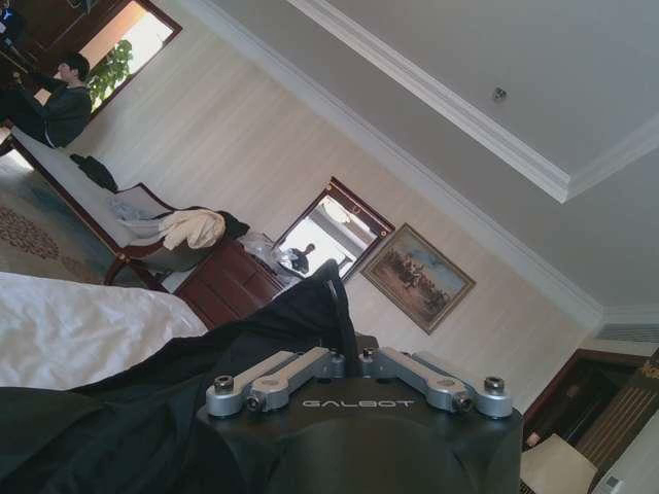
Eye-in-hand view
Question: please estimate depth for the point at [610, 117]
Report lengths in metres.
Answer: 1.969 metres from the camera.

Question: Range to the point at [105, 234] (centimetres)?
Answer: That's 311.3 centimetres.

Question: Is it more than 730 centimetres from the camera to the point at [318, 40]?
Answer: No.

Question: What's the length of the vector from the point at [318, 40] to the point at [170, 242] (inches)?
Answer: They're about 77.9 inches apart.

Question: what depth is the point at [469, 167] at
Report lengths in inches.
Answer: It's roughly 122.9 inches from the lens.

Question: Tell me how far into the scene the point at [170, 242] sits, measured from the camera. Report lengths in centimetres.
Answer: Close to 300.4 centimetres.

